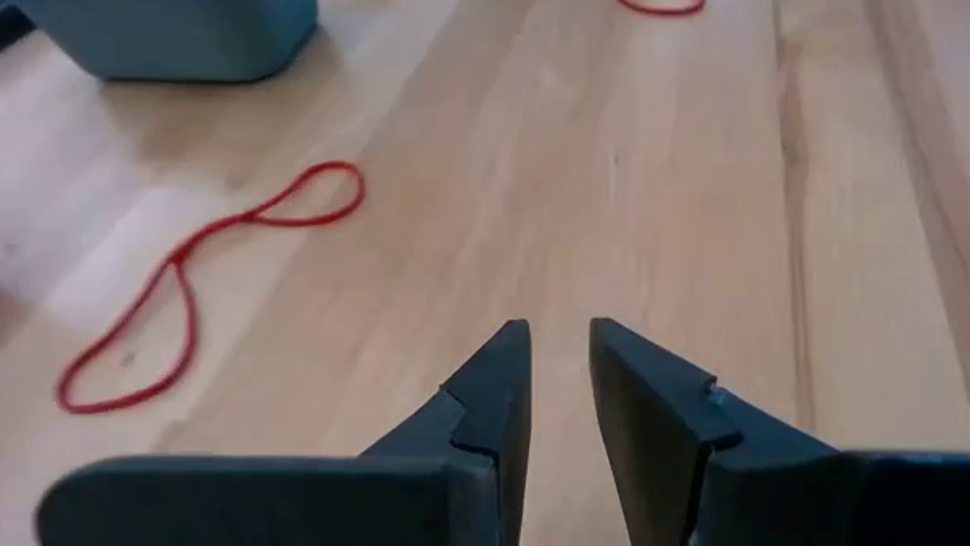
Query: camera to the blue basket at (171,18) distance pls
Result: Approximately 26.4 cm.
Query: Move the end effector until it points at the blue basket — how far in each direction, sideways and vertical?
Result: 17.9 cm to the left, 7.8 cm up.
